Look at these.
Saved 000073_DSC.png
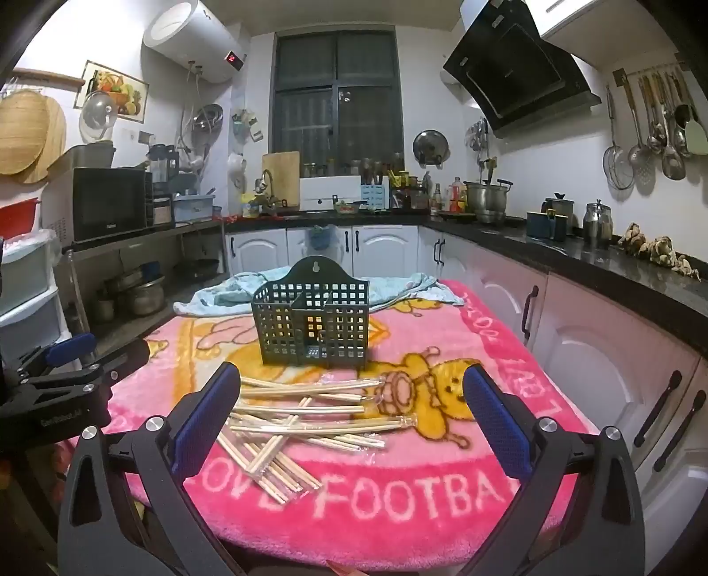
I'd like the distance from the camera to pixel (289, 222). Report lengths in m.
1.610m

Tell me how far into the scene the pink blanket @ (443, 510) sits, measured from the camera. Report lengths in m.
0.171m

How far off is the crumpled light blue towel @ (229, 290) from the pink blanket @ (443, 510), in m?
0.731m

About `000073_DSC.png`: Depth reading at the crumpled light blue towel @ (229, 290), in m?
0.729m

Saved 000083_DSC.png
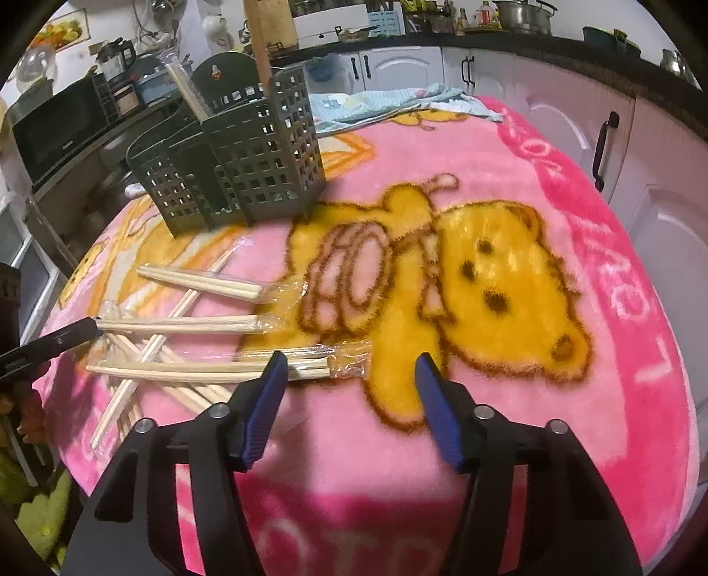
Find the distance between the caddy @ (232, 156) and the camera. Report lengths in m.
0.173m

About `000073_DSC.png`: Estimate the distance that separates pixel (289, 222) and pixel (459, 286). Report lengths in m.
1.166m

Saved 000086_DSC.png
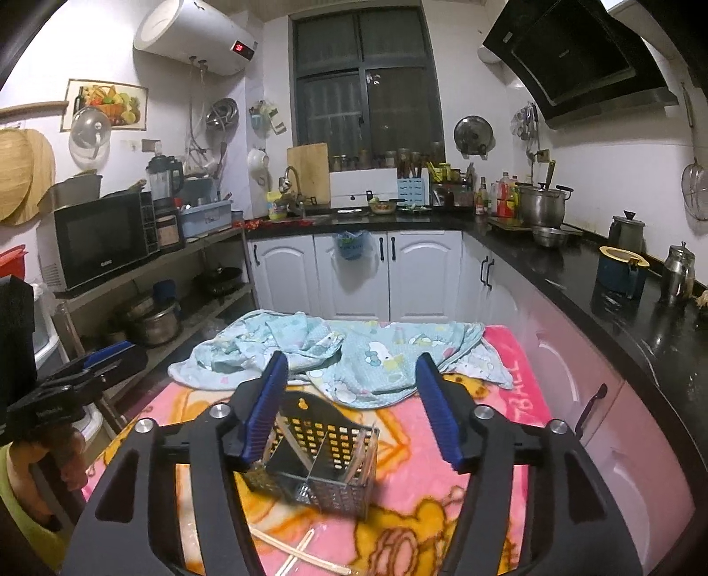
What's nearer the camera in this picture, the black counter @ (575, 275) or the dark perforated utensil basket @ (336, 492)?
The dark perforated utensil basket

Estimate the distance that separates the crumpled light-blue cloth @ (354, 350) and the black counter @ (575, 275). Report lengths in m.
0.562m

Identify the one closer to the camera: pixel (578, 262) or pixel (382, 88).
Pixel (578, 262)

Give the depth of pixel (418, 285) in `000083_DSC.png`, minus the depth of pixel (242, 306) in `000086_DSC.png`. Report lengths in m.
-1.445m

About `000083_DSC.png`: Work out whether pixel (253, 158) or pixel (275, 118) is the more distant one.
Pixel (253, 158)

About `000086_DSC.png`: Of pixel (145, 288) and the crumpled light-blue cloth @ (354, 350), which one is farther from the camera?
Pixel (145, 288)

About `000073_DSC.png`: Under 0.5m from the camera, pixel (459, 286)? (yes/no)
No

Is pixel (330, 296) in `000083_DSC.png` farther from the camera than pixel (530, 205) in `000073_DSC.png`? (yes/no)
No

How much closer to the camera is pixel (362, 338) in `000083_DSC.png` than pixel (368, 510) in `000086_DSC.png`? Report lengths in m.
0.124m

